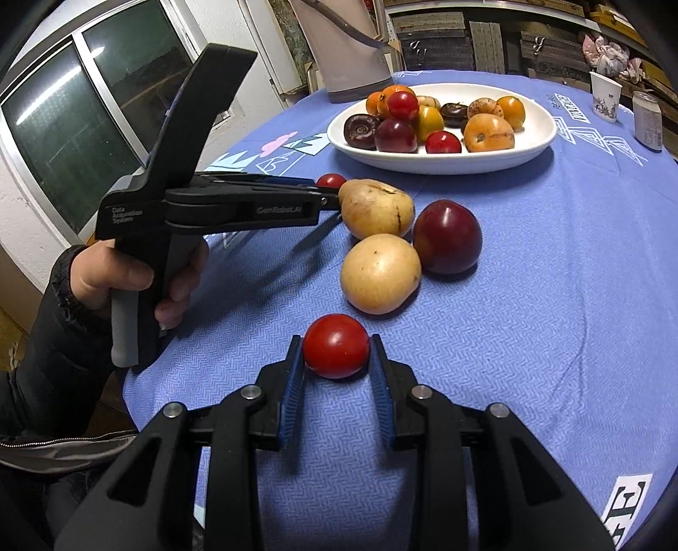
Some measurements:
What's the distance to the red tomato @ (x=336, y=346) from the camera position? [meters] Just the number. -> 0.106
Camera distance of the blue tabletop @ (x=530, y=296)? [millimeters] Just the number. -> 112
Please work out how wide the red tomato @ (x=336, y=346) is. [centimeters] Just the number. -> 3.0
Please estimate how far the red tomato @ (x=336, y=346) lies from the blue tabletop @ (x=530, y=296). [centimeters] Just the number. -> 10.7
